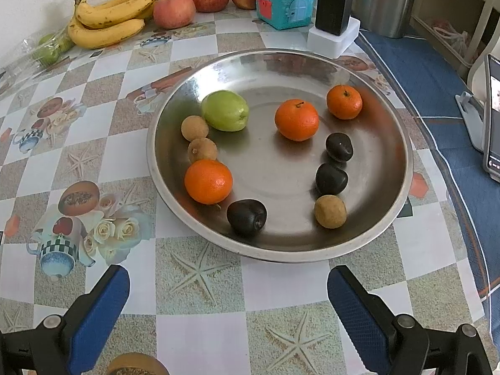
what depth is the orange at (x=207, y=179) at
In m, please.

0.189 meters.

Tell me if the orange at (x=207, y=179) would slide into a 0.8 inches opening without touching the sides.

No.

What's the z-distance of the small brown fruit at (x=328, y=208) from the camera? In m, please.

0.178 meters.

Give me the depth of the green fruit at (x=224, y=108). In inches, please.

8.6 inches.

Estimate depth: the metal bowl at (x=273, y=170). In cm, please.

22.1 centimeters.

